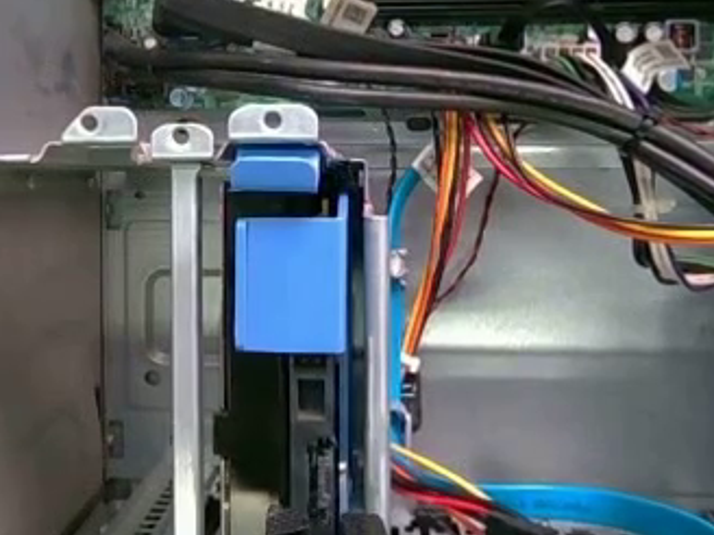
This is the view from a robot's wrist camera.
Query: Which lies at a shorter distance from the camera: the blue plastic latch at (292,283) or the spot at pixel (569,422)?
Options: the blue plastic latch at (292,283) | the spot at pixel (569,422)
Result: the blue plastic latch at (292,283)
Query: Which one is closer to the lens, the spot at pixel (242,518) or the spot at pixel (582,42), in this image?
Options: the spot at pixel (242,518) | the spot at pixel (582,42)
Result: the spot at pixel (242,518)
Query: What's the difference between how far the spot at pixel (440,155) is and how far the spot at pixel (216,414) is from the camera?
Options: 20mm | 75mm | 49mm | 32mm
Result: 75mm
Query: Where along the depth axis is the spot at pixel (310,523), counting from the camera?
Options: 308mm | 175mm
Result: 175mm
